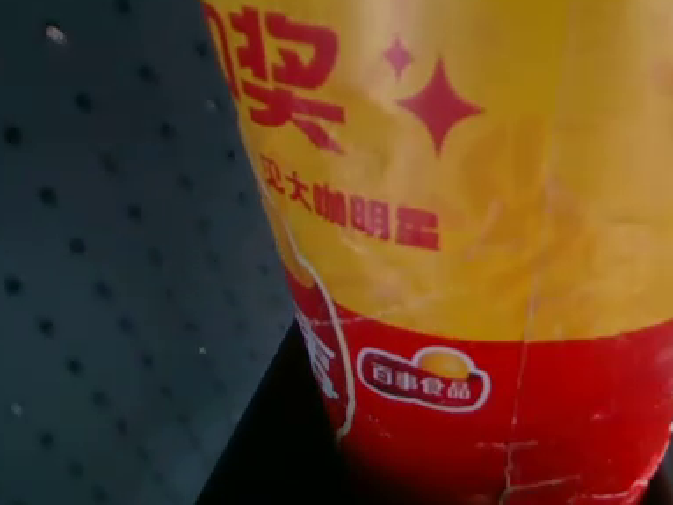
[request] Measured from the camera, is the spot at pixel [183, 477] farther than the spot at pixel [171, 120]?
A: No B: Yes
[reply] B
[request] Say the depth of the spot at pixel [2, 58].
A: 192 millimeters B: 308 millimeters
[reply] A
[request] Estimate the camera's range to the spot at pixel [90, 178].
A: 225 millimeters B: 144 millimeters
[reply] A
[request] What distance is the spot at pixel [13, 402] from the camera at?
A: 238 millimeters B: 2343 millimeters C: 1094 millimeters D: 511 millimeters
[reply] A
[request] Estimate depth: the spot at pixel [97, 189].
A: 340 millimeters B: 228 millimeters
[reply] B
